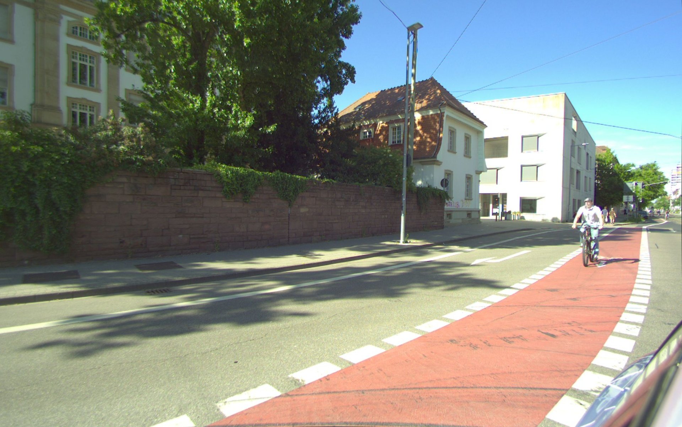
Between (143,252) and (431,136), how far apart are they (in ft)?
63.9

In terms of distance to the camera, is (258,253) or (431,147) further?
(431,147)

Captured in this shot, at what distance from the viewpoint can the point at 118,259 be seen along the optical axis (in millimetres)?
8892

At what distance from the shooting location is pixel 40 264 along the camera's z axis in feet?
26.6

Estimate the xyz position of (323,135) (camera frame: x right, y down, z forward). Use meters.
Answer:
(-0.70, -3.73, 18.59)

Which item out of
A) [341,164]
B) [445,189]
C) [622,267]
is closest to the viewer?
[622,267]

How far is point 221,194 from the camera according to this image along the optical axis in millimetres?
10853

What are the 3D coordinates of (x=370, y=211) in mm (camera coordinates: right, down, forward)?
(1612, 90, 16676)

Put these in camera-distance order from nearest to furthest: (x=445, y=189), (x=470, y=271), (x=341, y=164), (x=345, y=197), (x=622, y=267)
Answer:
(x=470, y=271) < (x=622, y=267) < (x=345, y=197) < (x=341, y=164) < (x=445, y=189)

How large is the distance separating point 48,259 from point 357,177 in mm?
12727

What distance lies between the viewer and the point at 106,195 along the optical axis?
29.1 ft

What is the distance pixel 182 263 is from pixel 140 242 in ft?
5.21

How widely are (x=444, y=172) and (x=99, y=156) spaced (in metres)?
20.7

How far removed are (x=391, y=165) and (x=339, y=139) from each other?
11.5ft

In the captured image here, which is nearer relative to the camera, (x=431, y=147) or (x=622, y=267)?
(x=622, y=267)

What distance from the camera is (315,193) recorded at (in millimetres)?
13811

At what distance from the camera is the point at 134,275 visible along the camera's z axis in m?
7.39

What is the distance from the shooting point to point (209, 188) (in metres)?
10.6

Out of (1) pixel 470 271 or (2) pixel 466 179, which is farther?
(2) pixel 466 179

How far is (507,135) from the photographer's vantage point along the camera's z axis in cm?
4286

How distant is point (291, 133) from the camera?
15.9m

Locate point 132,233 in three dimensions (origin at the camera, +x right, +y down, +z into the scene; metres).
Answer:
(-5.35, 0.60, 9.25)

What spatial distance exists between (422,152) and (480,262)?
14.8m
